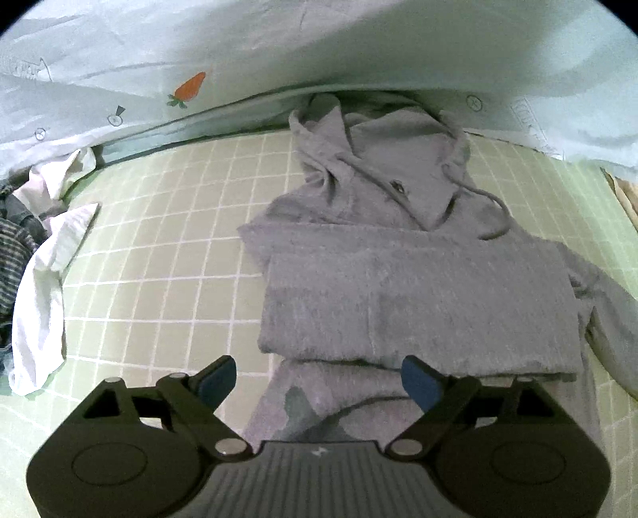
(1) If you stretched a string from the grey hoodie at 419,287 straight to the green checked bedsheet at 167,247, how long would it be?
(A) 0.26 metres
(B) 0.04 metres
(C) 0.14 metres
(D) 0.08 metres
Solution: (A) 0.26 metres
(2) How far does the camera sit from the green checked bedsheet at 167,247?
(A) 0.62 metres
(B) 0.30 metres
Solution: (B) 0.30 metres
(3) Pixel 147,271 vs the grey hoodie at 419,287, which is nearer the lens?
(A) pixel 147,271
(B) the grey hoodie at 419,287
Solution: (B) the grey hoodie at 419,287
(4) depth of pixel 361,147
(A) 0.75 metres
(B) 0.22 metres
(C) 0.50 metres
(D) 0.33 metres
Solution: (D) 0.33 metres
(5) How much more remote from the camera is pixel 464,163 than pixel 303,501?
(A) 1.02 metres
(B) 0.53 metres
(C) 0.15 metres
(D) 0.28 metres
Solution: (D) 0.28 metres
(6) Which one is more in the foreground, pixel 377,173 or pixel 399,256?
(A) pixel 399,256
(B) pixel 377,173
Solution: (A) pixel 399,256
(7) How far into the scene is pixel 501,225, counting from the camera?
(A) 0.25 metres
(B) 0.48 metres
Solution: (A) 0.25 metres
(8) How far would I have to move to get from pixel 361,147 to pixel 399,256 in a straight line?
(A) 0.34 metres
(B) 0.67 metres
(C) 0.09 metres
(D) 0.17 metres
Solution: (D) 0.17 metres
